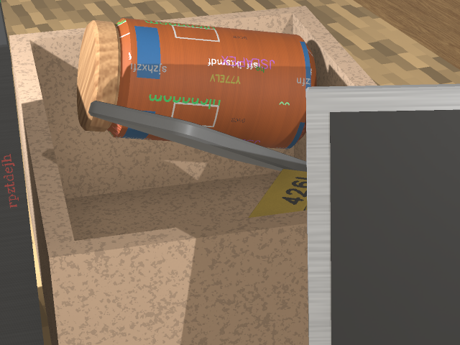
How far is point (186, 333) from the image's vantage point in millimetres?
562

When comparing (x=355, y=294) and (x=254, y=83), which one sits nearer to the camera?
(x=355, y=294)

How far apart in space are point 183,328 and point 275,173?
31.7 centimetres

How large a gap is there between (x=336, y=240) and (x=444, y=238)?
1.69 inches

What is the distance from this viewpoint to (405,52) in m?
1.083

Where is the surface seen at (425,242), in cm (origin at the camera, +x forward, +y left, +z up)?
(48.7, -7.8, -2.8)

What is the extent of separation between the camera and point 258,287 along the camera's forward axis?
560mm

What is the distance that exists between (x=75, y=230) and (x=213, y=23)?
6.46 inches

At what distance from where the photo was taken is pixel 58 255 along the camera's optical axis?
20.94 inches

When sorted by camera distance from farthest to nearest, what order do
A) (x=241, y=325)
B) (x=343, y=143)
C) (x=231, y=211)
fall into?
(x=231, y=211) > (x=241, y=325) > (x=343, y=143)

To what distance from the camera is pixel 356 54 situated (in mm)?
1083

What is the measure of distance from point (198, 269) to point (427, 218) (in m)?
0.116

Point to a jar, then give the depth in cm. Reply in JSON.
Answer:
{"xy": [198, 78], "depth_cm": 72.1}

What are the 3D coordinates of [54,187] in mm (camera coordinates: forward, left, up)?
(591, 85, -7)

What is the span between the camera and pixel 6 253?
533 millimetres

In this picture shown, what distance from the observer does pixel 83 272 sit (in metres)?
0.537

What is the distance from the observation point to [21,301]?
544 mm

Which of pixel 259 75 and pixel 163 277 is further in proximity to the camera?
pixel 259 75
